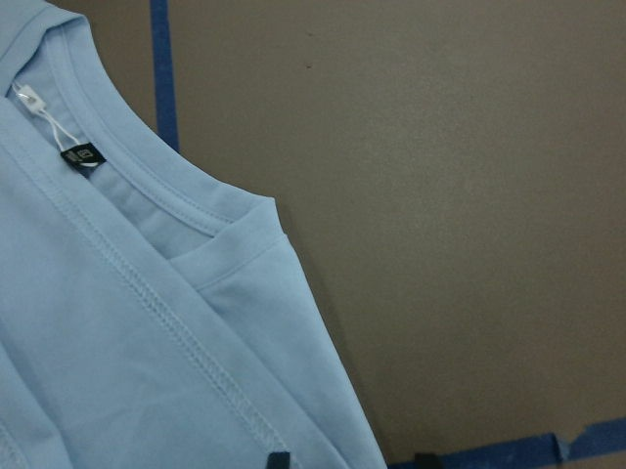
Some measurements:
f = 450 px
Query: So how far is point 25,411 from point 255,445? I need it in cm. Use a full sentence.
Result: Going straight from point 25,411 to point 255,445 covers 9.2 cm.
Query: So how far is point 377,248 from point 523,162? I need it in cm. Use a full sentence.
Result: Going straight from point 377,248 to point 523,162 covers 7.6 cm.
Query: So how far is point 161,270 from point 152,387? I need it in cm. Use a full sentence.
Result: Going straight from point 161,270 to point 152,387 covers 4.8 cm.
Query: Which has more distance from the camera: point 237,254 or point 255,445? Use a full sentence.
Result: Measured from the camera, the farther of point 255,445 and point 237,254 is point 237,254.
